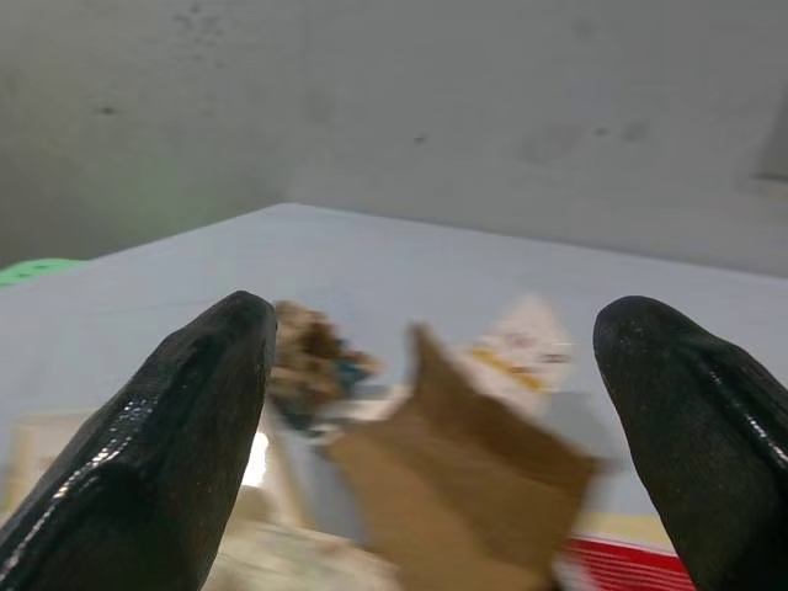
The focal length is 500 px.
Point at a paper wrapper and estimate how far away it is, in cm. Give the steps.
Location: (469, 493)
Opposite edges: (398, 564), (515, 415)
Size in the image = √((515 − 398)² + (564 − 415)²) = 189 px
Real size ≈ 7.0 cm
Depth = focal length × real size ÷ size in the image = 500 × 7.0 ÷ 189 = 18.5 cm
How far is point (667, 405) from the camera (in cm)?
7.7
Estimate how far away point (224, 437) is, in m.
0.07
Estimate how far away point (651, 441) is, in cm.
8.2
